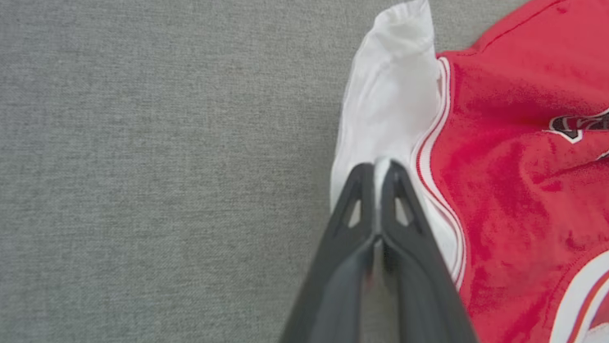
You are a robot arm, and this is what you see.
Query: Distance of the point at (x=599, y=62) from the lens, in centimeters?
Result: 26.0 cm
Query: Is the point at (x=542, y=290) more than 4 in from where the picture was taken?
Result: Yes
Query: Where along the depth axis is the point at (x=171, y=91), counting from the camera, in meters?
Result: 0.200 m
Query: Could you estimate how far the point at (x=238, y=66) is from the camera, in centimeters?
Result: 21.1 cm
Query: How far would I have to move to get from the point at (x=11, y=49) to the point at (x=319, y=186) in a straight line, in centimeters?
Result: 15.4 cm
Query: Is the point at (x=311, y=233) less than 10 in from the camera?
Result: Yes
